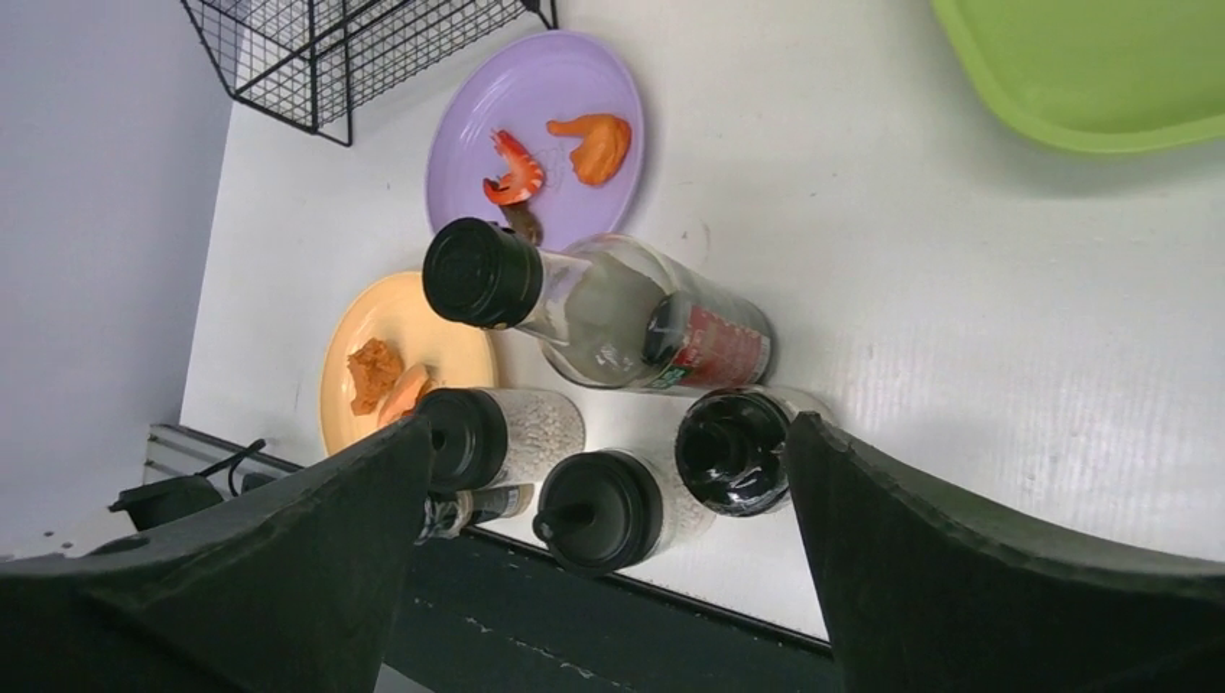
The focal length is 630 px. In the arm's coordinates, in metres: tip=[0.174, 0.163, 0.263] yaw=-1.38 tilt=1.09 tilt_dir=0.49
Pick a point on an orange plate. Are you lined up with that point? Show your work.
Orange plate: at (389, 314)
Going straight down, the gripper lands at: (769, 427)
Offset right in the picture ≈ -0.352 m
Offset up in the picture ≈ 0.101 m
Picture right, in the arm's axes = (cos(yaw), sin(yaw)) = (cos(-1.38), sin(-1.38)) = (0.190, -0.982)
Picture up, in the arm's axes = (-sin(yaw), cos(yaw)) = (0.982, 0.190)
Move = offset right * picture right + offset up * picture up = -0.352 * (0.190, -0.982) + 0.101 * (0.982, 0.190) = (0.032, 0.365) m
New position = tip + move = (0.174, 0.163) + (0.032, 0.365) = (0.206, 0.528) m
Length of the move = sqrt(0.032^2 + 0.365^2) = 0.366 m
Lined up (within 0.02 m)? 0.366 >= 0.02, so no
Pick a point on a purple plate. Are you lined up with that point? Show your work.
Purple plate: at (555, 78)
Going straight down, the gripper lands at: (769, 427)
Offset right in the picture ≈ -0.183 m
Offset up in the picture ≈ 0.266 m
Picture right, in the arm's axes = (cos(yaw), sin(yaw)) = (cos(-1.38), sin(-1.38)) = (0.190, -0.982)
Picture up, in the arm's axes = (-sin(yaw), cos(yaw)) = (0.982, 0.190)
Move = offset right * picture right + offset up * picture up = -0.183 * (0.190, -0.982) + 0.266 * (0.982, 0.190) = (0.226, 0.230) m
New position = tip + move = (0.174, 0.163) + (0.226, 0.230) = (0.400, 0.393) m
Length of the move = sqrt(0.226^2 + 0.230^2) = 0.322 m
Lined up (within 0.02 m)? 0.322 >= 0.02, so no
